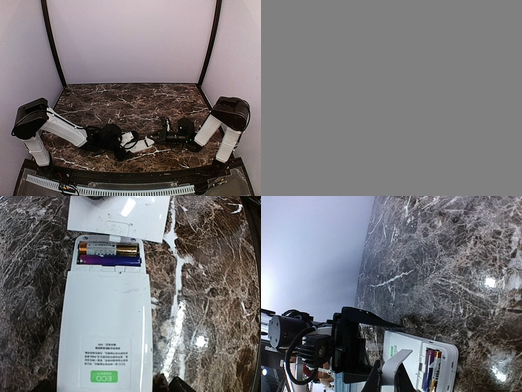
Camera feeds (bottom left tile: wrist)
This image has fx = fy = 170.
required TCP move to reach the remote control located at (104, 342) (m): left 0.00, up 0.03 and forward 0.01
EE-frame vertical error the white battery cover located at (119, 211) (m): up 0.10
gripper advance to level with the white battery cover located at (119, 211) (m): 0.03
